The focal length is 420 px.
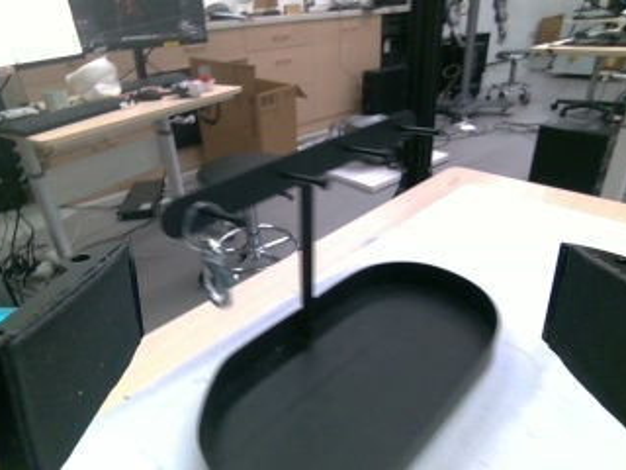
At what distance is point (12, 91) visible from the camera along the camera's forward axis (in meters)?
1.393

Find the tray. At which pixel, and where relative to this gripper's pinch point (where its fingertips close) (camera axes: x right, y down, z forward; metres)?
(355, 390), offset (0.028, 0.121, 0.234)

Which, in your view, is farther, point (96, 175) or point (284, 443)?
point (96, 175)

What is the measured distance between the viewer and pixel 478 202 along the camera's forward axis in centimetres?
65.0

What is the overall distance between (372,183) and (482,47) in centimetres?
254.7

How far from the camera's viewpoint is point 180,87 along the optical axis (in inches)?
59.38

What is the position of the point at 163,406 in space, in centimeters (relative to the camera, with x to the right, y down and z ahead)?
(-12.2, 14.0, 34.1)

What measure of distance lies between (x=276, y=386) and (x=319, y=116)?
3.210 m

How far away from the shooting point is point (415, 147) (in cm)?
158.0

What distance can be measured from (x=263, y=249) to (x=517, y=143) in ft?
7.472

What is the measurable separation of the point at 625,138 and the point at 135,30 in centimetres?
202.2

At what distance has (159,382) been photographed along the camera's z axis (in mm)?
362

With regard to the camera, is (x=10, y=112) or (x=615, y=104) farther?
(x=615, y=104)

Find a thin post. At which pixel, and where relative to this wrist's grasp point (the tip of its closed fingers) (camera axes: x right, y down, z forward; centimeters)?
[306, 265], offset (-1.2, 1.9, 24.3)

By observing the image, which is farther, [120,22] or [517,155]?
[517,155]

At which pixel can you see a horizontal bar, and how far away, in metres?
(296,171), 0.292 metres

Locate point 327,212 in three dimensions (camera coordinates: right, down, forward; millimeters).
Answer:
(72, -113, 2136)

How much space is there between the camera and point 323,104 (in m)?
3.358

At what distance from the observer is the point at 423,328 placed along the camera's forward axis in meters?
0.409

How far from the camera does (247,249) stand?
1.576 metres

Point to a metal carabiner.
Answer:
[216, 269]
